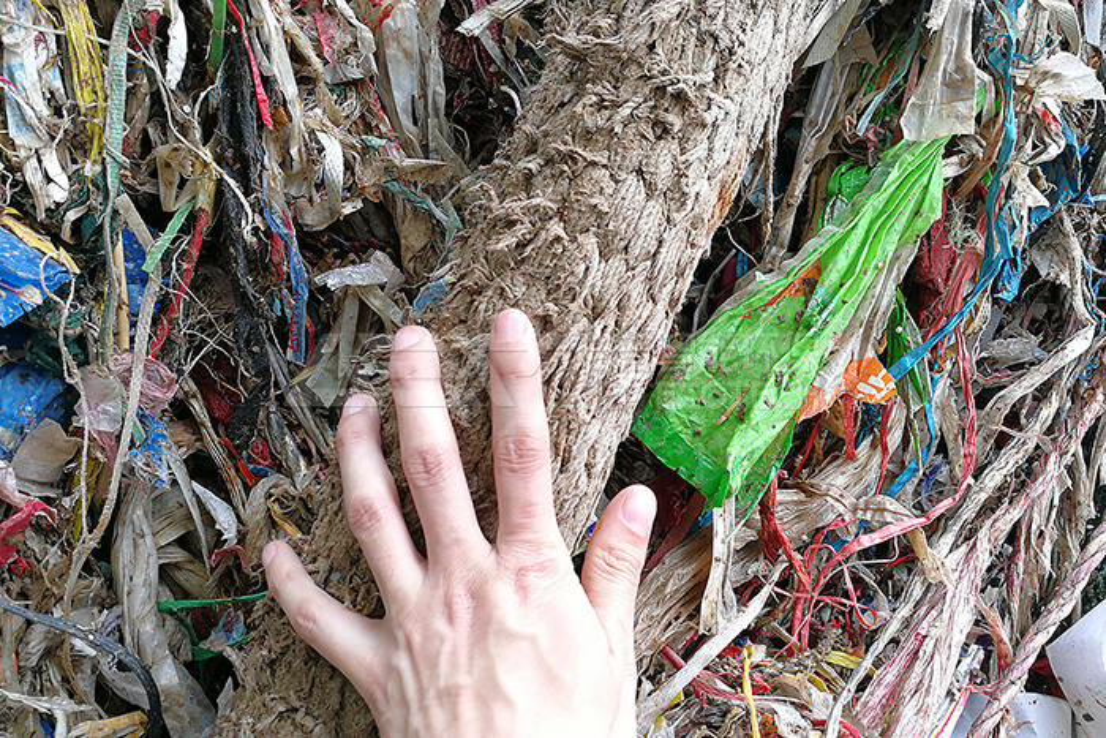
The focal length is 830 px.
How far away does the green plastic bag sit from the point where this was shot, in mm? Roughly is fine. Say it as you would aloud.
Three hundred twenty-two millimetres.
